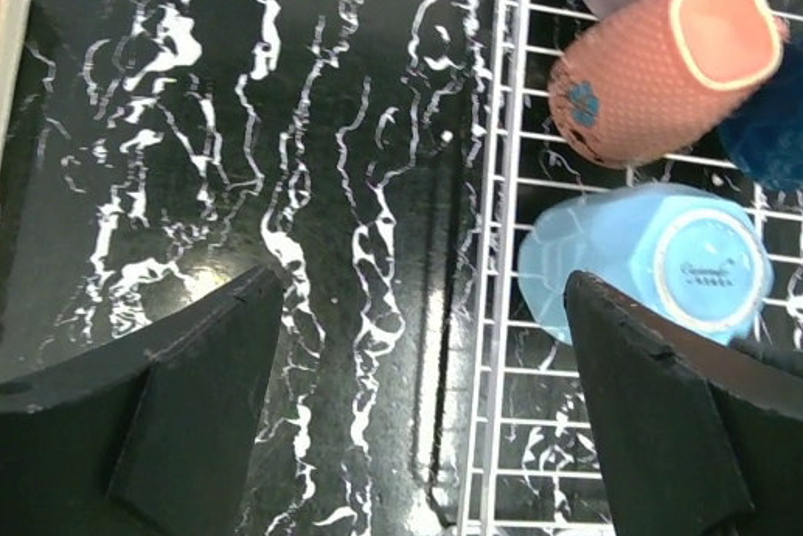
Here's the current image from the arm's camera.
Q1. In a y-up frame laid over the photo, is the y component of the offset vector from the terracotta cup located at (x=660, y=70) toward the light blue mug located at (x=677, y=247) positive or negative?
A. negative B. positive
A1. A. negative

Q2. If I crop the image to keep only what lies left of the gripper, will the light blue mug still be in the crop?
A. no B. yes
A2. A. no

